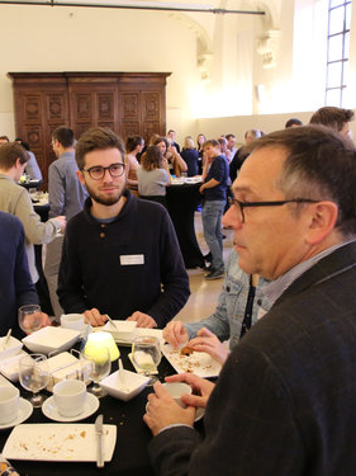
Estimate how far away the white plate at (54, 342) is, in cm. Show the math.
Edge pixels: (22, 340), (78, 340)
Actual size across the line of sight ≈ 24.0 cm
Size in pixels = 78 - 22 = 56 px
Focal length ≈ 440 px
Distance from the camera = focal length · actual size / size in pixels = 440 · 24.0 / 56 = 188.6 cm
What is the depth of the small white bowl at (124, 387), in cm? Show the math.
Edge pixels: (103, 378), (142, 391)
Actual size across the line of sight ≈ 13.7 cm
Size in pixels = √((142 - 103)² + (391 - 378)²) = 41 px
Distance from the camera = focal length · actual size / size in pixels = 440 · 13.7 / 41 = 147.0 cm
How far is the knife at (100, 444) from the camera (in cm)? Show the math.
Edge pixels: (98, 415), (100, 468)
Actual size across the line of sight ≈ 14.5 cm
Size in pixels = √((100 - 98)² + (468 - 415)²) = 53 px
Distance from the camera = focal length · actual size / size in pixels = 440 · 14.5 / 53 = 120.4 cm
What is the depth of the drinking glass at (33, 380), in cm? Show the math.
Edge pixels: (35, 355), (35, 407)
Actual size across the line of sight ≈ 18.1 cm
Size in pixels = 407 - 355 = 52 px
Distance from the camera = focal length · actual size / size in pixels = 440 · 18.1 / 52 = 153.2 cm
